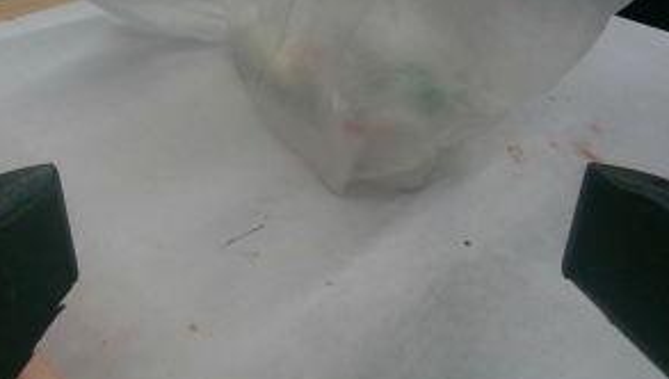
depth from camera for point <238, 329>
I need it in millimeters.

~193 millimeters

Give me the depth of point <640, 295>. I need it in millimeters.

~76 millimeters

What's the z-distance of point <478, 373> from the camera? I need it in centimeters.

~19.2 centimeters

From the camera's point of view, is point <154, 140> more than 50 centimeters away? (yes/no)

No

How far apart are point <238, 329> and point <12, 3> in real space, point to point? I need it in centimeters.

~37.8 centimeters

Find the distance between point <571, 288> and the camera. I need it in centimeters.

~22.8 centimeters

